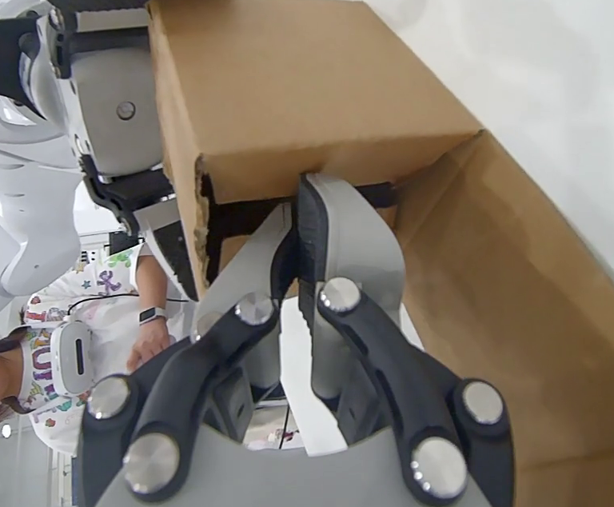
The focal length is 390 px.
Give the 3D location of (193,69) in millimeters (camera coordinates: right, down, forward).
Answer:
(-32, -51, 100)

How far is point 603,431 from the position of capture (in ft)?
0.29

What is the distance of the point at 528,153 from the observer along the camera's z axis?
0.09 m

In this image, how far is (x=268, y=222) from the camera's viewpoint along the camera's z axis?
0.12 metres

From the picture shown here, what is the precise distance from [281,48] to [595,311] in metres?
0.11

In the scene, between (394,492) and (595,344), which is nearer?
(394,492)

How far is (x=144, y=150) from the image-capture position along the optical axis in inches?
6.56

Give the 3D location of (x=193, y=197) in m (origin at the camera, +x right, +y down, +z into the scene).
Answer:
(-0.030, -0.015, 0.099)

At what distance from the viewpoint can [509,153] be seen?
0.322 feet

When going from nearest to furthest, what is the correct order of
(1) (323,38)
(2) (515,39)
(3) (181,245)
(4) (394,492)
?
(4) (394,492)
(2) (515,39)
(1) (323,38)
(3) (181,245)

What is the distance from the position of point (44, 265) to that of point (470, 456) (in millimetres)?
527

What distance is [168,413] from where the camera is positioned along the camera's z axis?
0.218 ft

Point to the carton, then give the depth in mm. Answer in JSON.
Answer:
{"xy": [291, 73], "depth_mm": 106}

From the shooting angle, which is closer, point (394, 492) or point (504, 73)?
point (394, 492)

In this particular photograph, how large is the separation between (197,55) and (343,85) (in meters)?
0.04

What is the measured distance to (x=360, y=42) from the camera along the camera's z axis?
0.394 feet

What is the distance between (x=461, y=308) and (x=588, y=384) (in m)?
0.04

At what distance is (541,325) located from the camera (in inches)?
3.92
